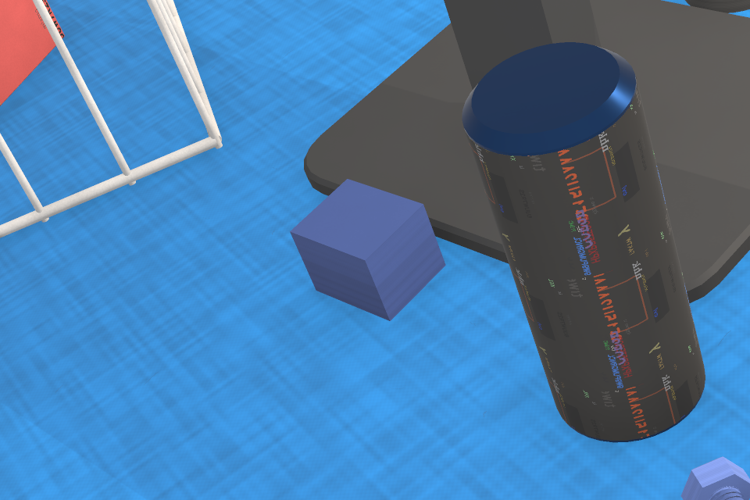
I'd like the distance from the camera to the can located at (588, 237). I need it in centimetres.
43.9
Now find how far the block located at (369, 248) is from pixel (591, 80). I need it in centimetres.
16.1
For this image, determine the depth of the block located at (369, 248). I need it in centimetres.
57.0
Estimate how far from the lens pixel (406, 188) is. I need it in centimetres.
63.2
What depth would a depth sensor at the camera report for pixel (680, 78)? I need it in centimetres.
63.1
Tell me how far it is between the can located at (588, 237) and pixel (406, 188). I need it in centimetres.
20.0
